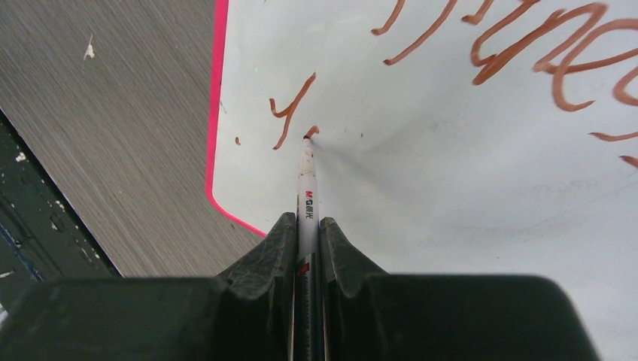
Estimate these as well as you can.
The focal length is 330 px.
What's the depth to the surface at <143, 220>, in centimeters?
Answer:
30.4 cm
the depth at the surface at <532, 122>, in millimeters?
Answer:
131 mm
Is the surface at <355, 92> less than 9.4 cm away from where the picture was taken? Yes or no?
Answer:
No
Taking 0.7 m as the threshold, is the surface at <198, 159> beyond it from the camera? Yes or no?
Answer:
No
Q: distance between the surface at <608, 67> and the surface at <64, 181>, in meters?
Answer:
0.386 m
